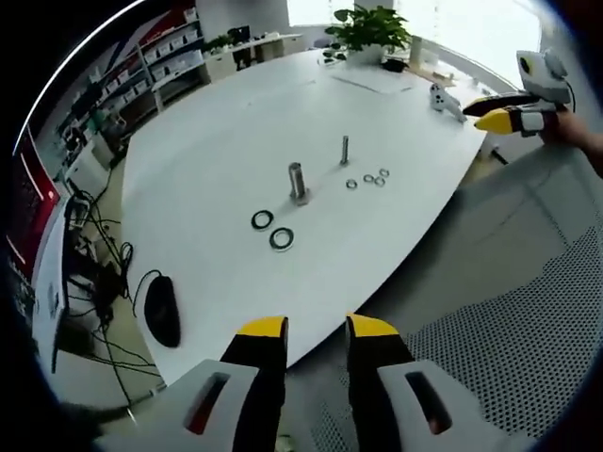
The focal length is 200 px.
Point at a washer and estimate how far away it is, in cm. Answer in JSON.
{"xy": [277, 231], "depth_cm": 28.3}
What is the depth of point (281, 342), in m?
0.08
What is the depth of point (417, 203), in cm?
29.0
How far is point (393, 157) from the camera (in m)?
0.34
